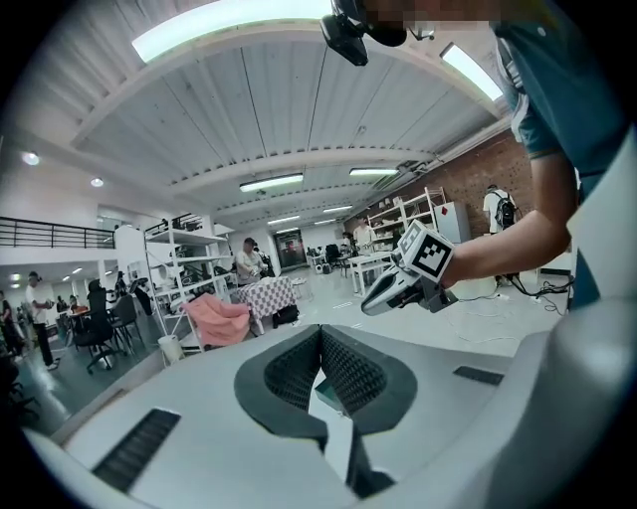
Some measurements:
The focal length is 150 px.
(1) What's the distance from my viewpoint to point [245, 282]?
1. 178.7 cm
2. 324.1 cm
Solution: 2. 324.1 cm
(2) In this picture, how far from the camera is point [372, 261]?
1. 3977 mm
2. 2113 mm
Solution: 1. 3977 mm
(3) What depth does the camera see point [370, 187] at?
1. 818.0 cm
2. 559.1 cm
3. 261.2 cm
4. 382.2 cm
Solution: 2. 559.1 cm
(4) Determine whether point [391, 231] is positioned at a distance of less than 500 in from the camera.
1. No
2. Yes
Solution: 2. Yes
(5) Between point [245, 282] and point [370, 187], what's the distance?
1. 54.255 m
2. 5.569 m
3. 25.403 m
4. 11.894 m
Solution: 2. 5.569 m
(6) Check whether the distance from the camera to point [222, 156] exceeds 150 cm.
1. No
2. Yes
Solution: 2. Yes
